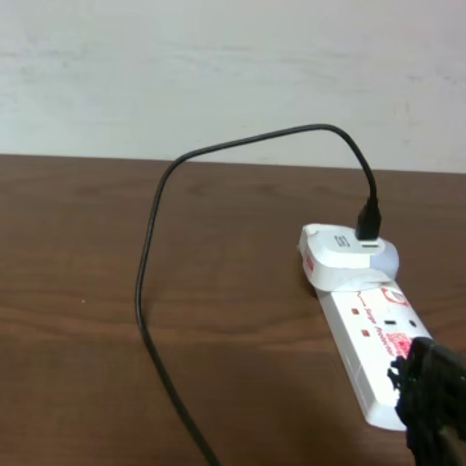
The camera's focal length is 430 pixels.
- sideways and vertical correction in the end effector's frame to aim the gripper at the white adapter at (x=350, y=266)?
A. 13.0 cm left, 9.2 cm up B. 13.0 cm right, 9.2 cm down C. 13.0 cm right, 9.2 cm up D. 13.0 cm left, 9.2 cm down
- B
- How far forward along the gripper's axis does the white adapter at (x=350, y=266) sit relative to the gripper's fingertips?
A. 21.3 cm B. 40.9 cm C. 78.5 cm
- A
